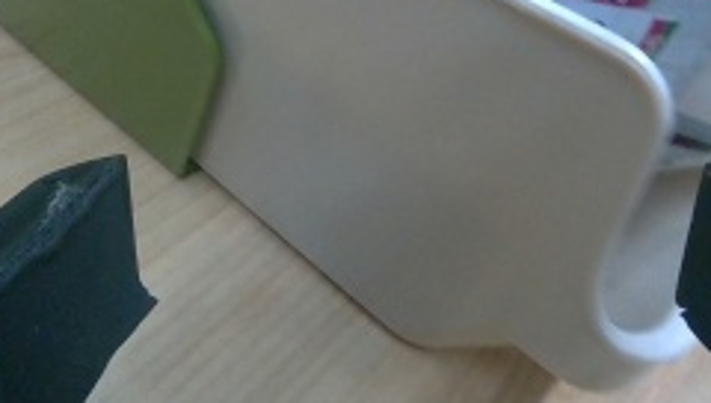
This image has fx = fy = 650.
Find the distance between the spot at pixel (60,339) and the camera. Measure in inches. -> 3.0 in
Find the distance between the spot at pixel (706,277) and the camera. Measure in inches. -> 3.2 in
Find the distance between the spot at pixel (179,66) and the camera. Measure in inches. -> 6.2 in
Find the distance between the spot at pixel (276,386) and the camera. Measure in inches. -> 6.6 in
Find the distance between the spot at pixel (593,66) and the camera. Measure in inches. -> 3.1 in
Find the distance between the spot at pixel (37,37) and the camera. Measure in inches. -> 8.7 in
